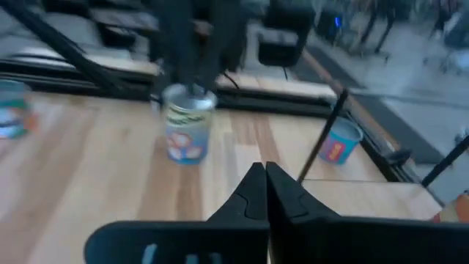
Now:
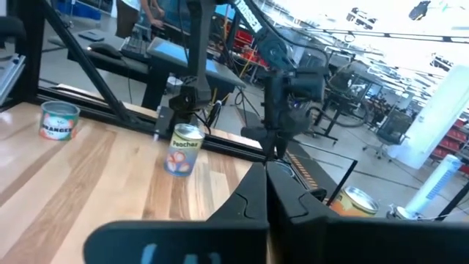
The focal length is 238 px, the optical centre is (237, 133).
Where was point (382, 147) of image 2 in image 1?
[450, 54]
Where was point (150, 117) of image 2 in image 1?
[145, 75]
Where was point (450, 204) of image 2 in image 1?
out of view
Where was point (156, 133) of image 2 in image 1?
[153, 100]
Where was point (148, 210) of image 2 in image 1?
hidden
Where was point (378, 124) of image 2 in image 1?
[445, 25]
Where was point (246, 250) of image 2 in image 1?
on the gripper
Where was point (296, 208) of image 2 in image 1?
on the gripper
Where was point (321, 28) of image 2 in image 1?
out of view
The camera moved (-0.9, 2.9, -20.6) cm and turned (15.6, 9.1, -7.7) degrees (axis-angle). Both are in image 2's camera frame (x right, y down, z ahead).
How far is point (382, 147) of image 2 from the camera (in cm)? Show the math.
Match in image 1: (450, 54)
Lens distortion: small
Without the rotation = (450, 54) rotated by (-15.6, -9.1, 7.7) degrees = (388, 149)
Parallax in x = 388 - 382 = 6 px, too small to triangulate
Depth by eye ≈ 485.3 cm
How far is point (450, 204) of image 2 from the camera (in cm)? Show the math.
Match in image 1: out of view, so can't triangulate
Depth by eye ≈ 268.4 cm
